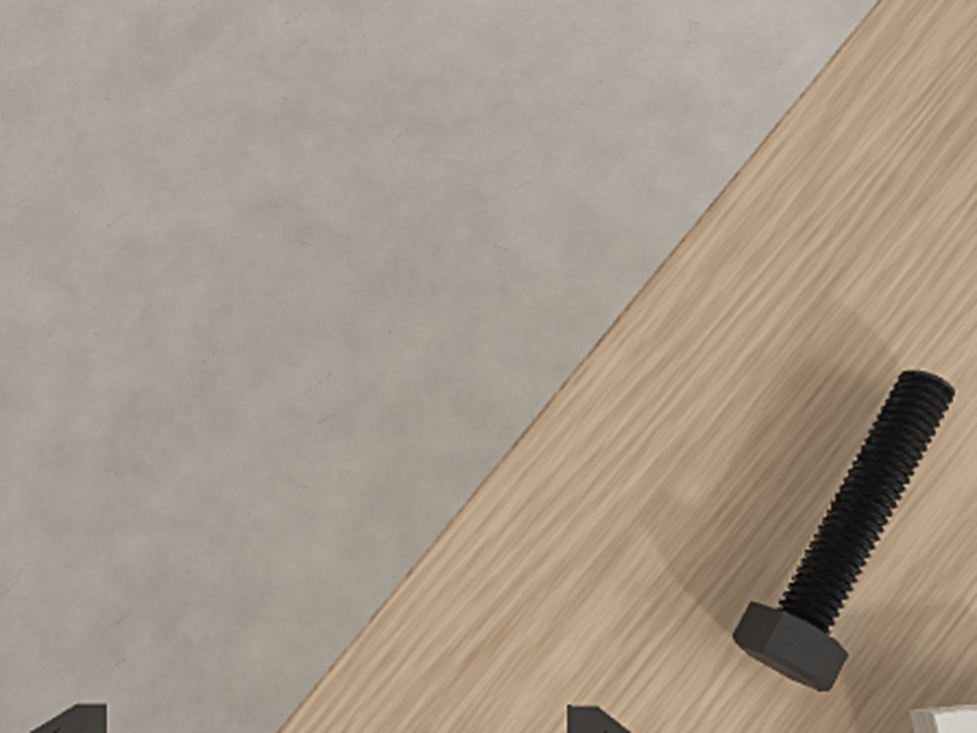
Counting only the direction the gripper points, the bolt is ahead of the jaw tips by 18.4 centimeters.
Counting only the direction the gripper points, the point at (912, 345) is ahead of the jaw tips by 22.5 centimeters.
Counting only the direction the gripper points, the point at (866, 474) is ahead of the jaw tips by 19.0 centimeters.
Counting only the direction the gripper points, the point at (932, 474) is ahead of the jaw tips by 20.7 centimeters.
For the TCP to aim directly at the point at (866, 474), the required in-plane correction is 17.5 centimeters to the right and 1.1 centimeters up.
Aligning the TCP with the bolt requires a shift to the right.
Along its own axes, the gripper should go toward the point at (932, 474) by 20.8 centimeters to the right and 0.8 centimeters up.
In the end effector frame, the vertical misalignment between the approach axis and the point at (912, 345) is 5.6 centimeters up.
